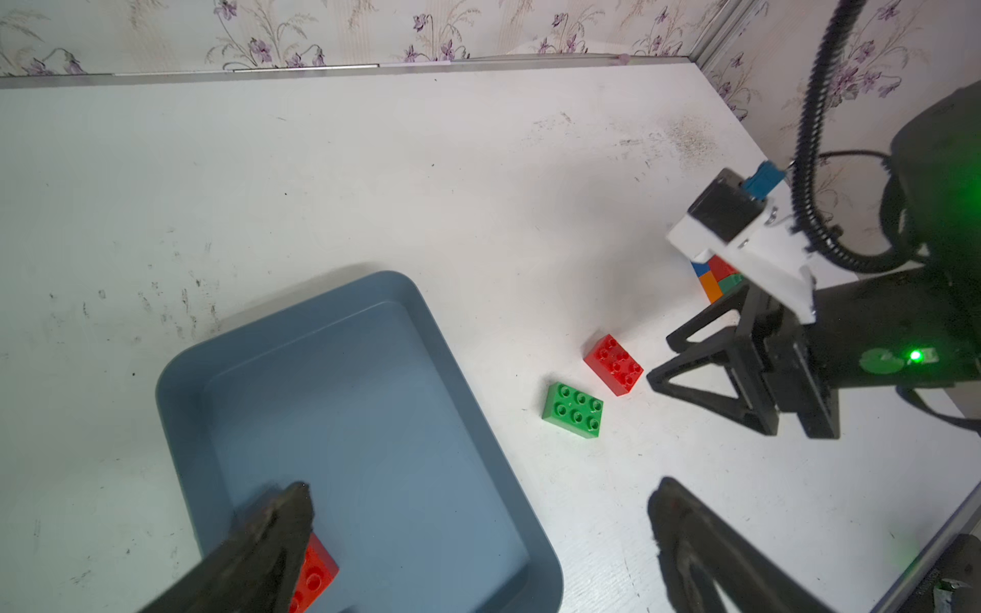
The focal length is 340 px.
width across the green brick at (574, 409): 34 millimeters
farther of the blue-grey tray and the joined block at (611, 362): the joined block
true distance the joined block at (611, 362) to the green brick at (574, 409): 62 millimeters
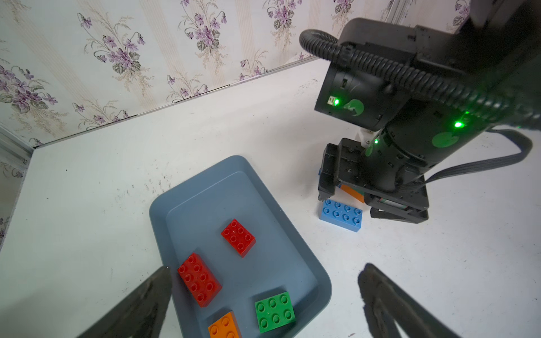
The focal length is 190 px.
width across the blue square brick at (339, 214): 35 millimeters
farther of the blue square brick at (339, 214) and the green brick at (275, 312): the blue square brick
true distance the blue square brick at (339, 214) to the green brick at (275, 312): 164 millimeters
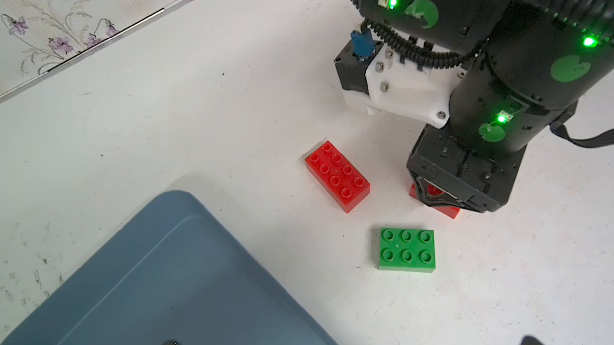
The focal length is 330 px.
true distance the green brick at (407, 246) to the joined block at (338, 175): 90 millimeters
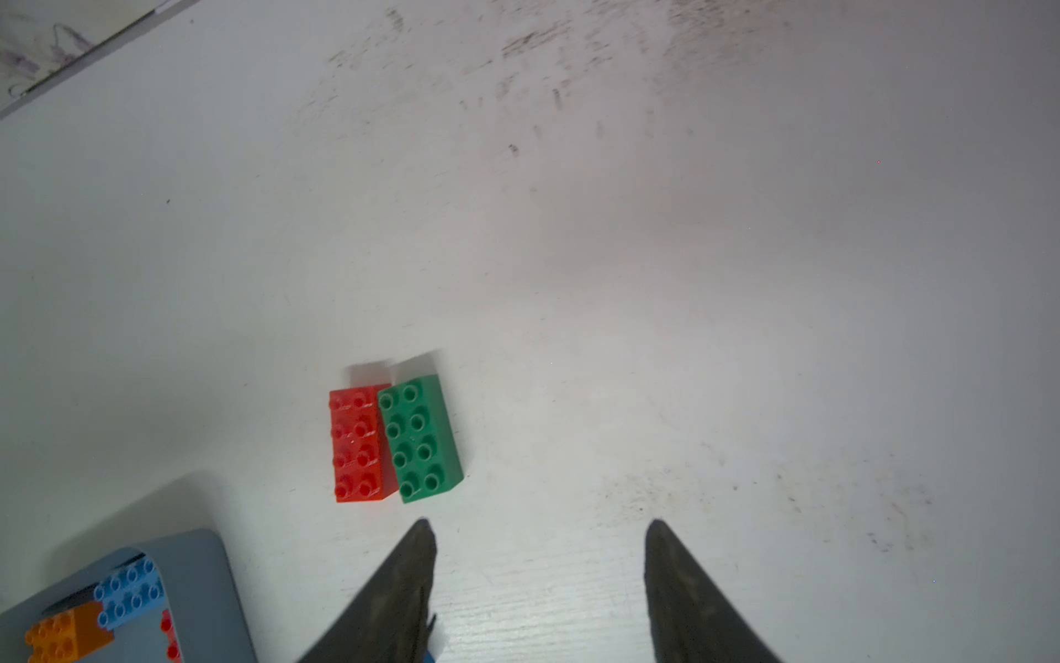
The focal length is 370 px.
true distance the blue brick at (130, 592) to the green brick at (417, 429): 237 millimeters
